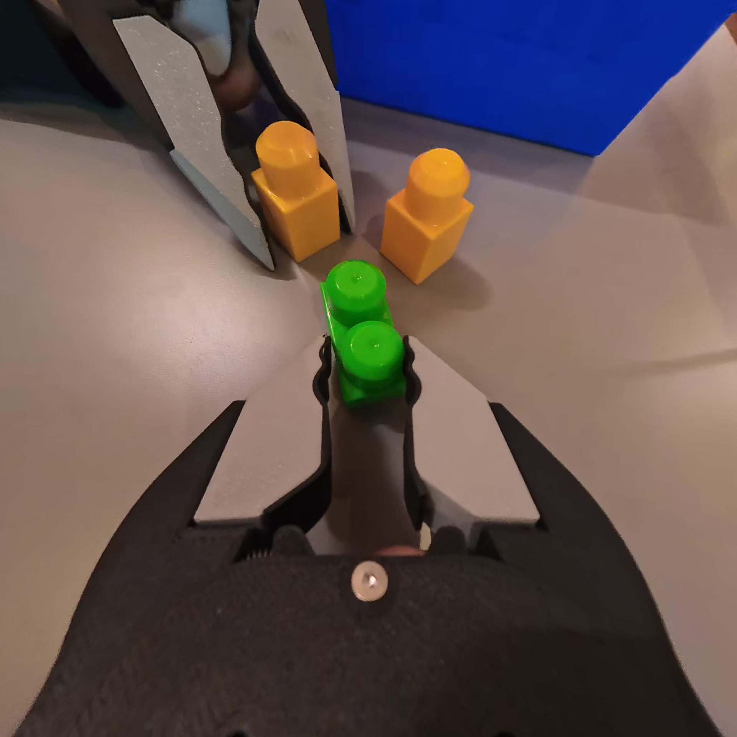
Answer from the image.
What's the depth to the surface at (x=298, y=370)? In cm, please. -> Roughly 10.8 centimetres from the viewpoint.
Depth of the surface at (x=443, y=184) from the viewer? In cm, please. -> About 13.0 centimetres from the camera.
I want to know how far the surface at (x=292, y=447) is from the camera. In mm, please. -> The depth is 78 millimetres.
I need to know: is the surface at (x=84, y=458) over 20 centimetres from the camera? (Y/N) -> N.
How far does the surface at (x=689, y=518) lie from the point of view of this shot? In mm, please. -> It's roughly 146 millimetres from the lens.
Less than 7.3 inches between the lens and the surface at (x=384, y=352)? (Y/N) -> Y.
